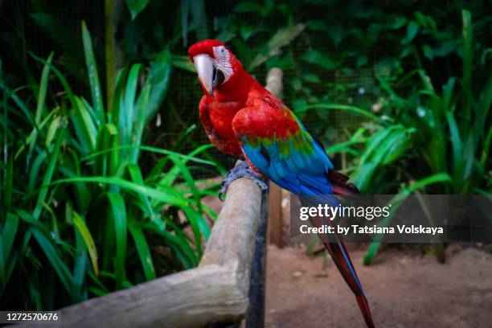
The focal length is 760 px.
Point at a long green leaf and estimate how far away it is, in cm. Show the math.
Position in the image: (92, 74)
Edges: (83, 21), (101, 123)
Apparent size = sqrt((101 - 83)^2 + (123 - 21)^2) = 104 px
Actual size: about 27.0 cm
Depth = focal length * actual size / apparent size = 760 * 27.0 / 104 = 197.3 cm
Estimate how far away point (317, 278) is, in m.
2.094
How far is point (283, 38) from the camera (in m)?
2.533
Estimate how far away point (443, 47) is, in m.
2.479
